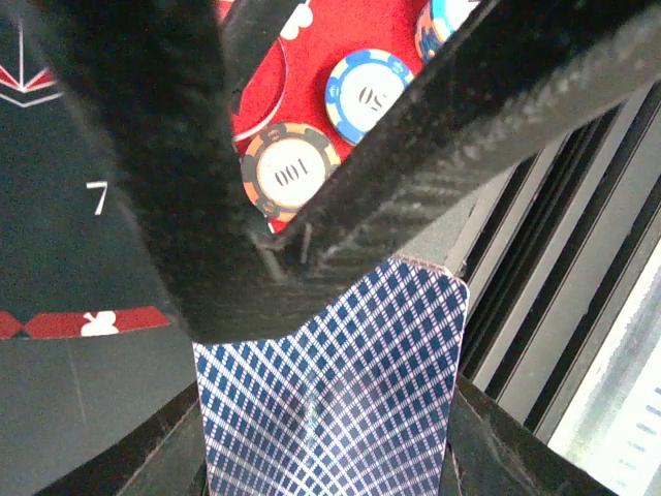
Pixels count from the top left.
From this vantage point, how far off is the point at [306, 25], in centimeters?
17.3 centimeters
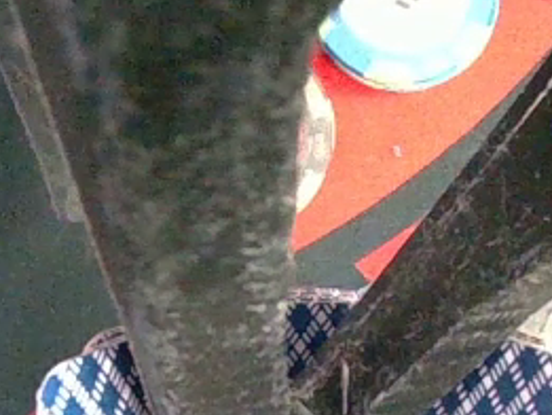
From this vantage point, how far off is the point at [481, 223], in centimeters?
6.7 centimeters
